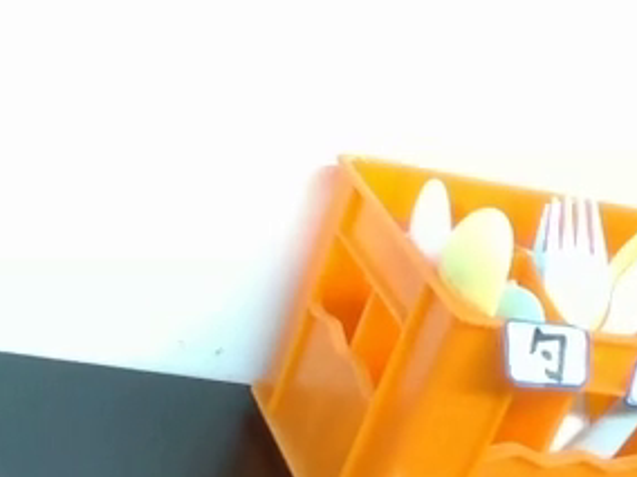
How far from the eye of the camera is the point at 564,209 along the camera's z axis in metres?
0.633

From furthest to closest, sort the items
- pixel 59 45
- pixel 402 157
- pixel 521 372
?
1. pixel 402 157
2. pixel 59 45
3. pixel 521 372

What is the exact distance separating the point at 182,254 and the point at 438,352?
0.161 meters

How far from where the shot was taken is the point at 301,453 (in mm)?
612

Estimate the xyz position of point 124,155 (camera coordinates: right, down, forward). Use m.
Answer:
(-0.086, -0.037, 0.600)

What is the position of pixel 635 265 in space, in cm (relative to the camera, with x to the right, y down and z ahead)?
(13.9, 1.2, 59.8)

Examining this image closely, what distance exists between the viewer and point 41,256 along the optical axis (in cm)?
61.1

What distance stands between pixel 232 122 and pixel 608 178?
19.8 cm

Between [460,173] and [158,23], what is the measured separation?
166 millimetres

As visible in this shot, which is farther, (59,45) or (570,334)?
(59,45)

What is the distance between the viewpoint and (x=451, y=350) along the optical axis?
0.516 m

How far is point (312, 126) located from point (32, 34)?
13.2 centimetres

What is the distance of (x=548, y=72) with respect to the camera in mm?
641

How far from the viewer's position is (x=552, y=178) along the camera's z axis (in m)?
0.670

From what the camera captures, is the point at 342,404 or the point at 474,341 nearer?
the point at 474,341

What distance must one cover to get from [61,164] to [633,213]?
27.8 centimetres

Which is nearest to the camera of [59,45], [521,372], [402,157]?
[521,372]

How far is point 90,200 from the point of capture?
0.605 metres

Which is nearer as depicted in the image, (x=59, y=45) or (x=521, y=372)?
(x=521, y=372)

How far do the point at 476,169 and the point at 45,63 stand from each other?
212 mm

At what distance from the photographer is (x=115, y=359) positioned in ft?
2.128

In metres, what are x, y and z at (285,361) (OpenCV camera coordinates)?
(-0.015, 0.058, 0.631)

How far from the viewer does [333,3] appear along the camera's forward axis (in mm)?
595
